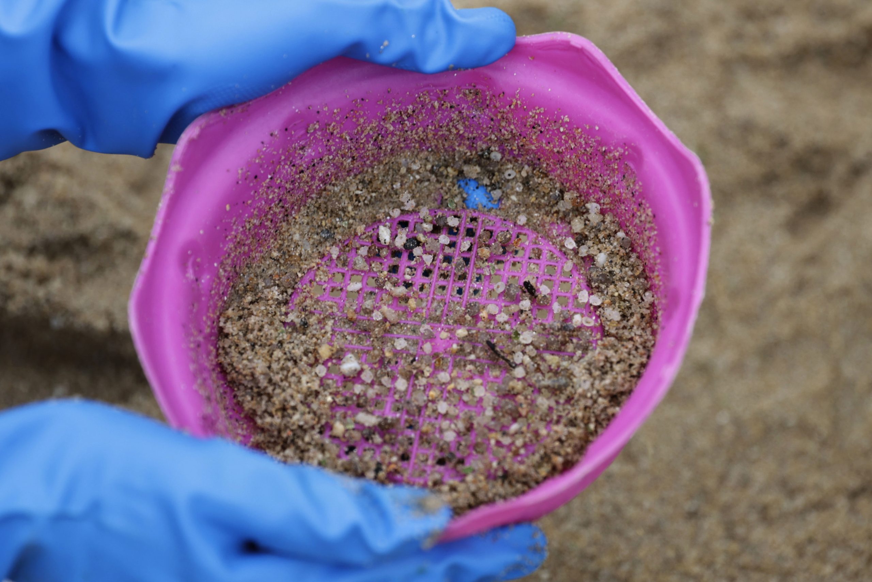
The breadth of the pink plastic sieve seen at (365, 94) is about sixteen centimetres.
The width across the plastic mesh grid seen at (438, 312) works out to nine centimetres.
